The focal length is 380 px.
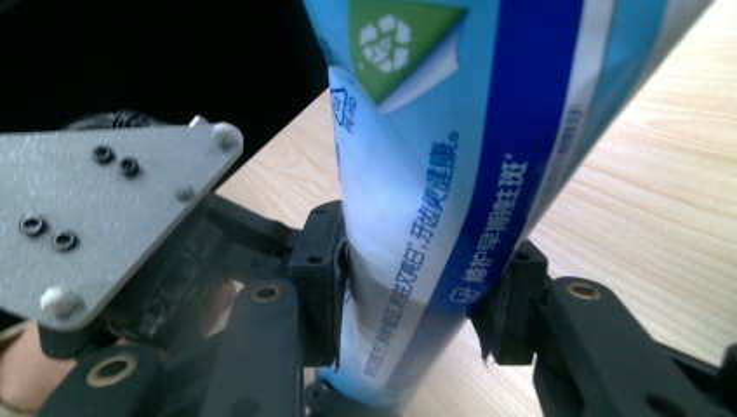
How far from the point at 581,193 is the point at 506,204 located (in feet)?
0.743

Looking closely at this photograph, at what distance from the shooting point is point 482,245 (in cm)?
6.3

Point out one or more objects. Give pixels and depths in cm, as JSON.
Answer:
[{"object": "toothpaste tube", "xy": [435, 174], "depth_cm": 5.4}]

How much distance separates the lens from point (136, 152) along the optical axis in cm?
9.9

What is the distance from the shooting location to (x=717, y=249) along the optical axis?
0.190 metres

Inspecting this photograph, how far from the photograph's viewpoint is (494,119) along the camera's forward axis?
0.046m

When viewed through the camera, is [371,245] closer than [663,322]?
Yes

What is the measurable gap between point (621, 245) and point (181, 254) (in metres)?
0.226

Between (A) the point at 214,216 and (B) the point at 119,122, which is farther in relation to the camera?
(A) the point at 214,216

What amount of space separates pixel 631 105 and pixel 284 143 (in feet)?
1.308

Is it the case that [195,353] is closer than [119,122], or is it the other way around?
[195,353]

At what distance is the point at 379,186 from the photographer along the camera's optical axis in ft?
0.198

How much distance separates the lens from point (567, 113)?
0.045 m

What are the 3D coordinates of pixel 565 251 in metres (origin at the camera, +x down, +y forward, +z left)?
(0.026, 0.228, -0.120)

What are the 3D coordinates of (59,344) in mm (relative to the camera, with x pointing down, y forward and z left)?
(43, 116, 96)

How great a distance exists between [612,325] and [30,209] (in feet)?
0.404

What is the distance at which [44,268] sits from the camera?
0.085m

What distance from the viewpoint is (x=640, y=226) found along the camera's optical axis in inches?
8.49
